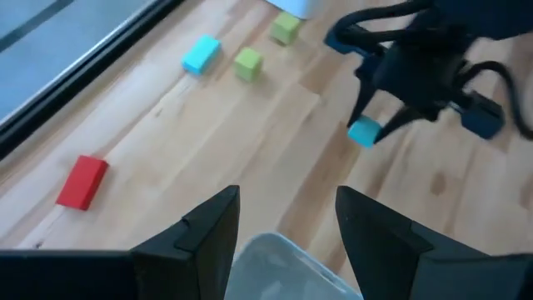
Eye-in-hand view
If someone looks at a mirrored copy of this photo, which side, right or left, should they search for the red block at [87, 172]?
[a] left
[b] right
b
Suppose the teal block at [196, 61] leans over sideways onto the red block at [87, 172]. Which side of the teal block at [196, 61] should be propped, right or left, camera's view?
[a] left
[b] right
a
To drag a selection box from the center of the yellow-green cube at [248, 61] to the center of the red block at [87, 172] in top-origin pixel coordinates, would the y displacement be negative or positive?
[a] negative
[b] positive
b
